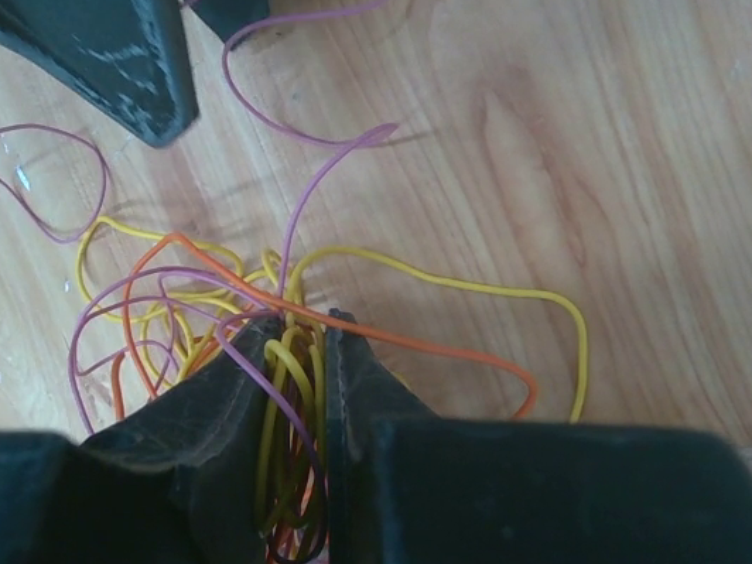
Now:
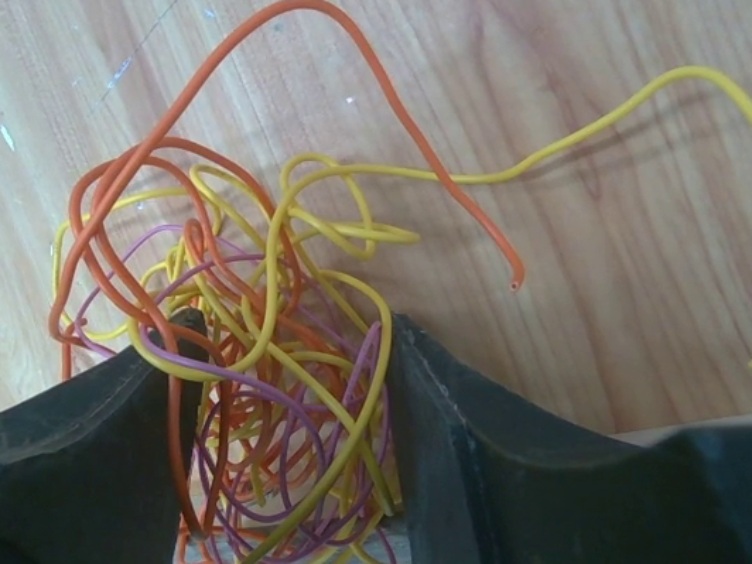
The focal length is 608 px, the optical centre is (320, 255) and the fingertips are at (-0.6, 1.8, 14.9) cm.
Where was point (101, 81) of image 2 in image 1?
[120, 133]
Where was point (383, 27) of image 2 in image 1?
[395, 104]
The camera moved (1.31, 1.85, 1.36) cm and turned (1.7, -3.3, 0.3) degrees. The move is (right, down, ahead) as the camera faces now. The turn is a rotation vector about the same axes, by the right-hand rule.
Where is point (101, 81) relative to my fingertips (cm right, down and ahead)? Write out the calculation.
Same point in image 1: (120, 133)
Lens distortion: small
With the camera's turn undone = (120, 133) rotated by (-1.7, 3.3, -0.3) degrees = (159, 154)
Disparity in y = 154 - 81 = 73 px
Pixels from centre = 154 - 255 = -101 px
Depth = (focal length · move down - pixels from centre · move ahead) / disparity = (608 · 1.85 - (-101) · 1.36) / 73 = (1124.8 - (-137.36)) / 73 = 1262.16 / 73 = 17.3 cm
Right of the camera = (x - centre x) · depth / focal length = (101 - 320) · 17.3 / 608 = -6.2 cm
Down from the camera = (y - centre y) · depth / focal length = (81 - 255) · 17.3 / 608 = -5.0 cm
From the fingertips = (right, down, depth) - fingertips = (-6.2, -5.0, 17.3) - (-0.6, 1.8, 14.9) = (-5.6, -6.8, 2.4) cm
Between the fingers? no
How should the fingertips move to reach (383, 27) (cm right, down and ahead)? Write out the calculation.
Same point in image 1: (395, 104)
Lens distortion: small
With the camera's turn undone = (395, 104) rotated by (-1.7, 3.3, -0.3) degrees = (429, 121)
Disparity in y = 121 - 27 = 94 px
Pixels from centre = 121 - 255 = -134 px
Depth = (focal length · move down - pixels from centre · move ahead) / disparity = (608 · 1.85 - (-134) · 1.36) / 94 = (1124.8 - (-182.24)) / 94 = 1307.04 / 94 = 13.9 cm
Right of the camera = (x - centre x) · depth / focal length = (383 - 320) · 13.9 / 608 = 1.4 cm
Down from the camera = (y - centre y) · depth / focal length = (27 - 255) · 13.9 / 608 = -5.2 cm
From the fingertips = (right, down, depth) - fingertips = (1.4, -5.2, 13.9) - (-0.6, 1.8, 14.9) = (2.0, -7.0, -1.0) cm
Between the fingers? no
